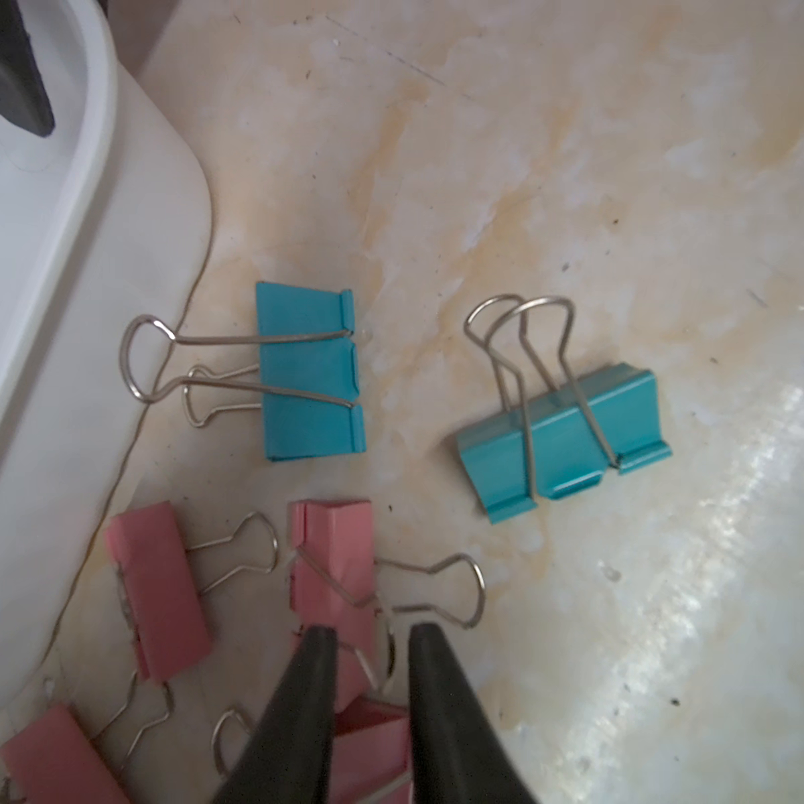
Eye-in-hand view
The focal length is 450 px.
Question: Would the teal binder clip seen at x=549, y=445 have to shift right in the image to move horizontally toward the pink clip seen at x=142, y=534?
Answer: no

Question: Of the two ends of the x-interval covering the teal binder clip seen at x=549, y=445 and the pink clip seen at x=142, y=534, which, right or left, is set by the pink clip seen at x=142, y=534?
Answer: left

